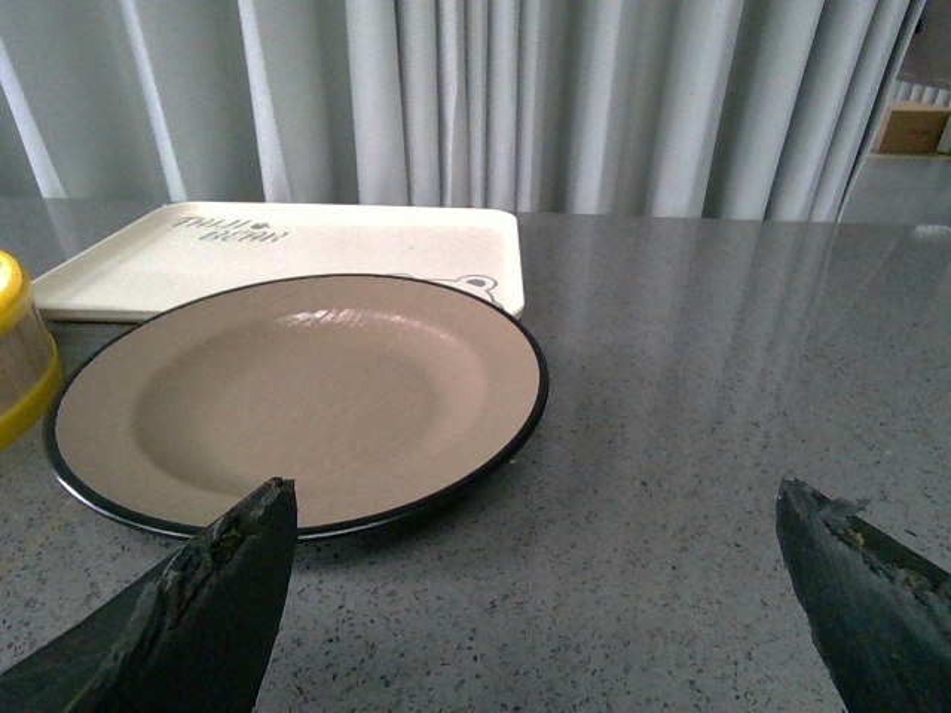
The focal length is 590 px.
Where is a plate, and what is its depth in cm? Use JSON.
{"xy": [297, 394], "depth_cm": 32.3}
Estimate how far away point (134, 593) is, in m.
0.07
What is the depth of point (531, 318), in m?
0.45
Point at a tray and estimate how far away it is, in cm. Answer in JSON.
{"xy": [297, 247], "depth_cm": 57.3}
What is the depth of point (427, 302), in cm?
36.1
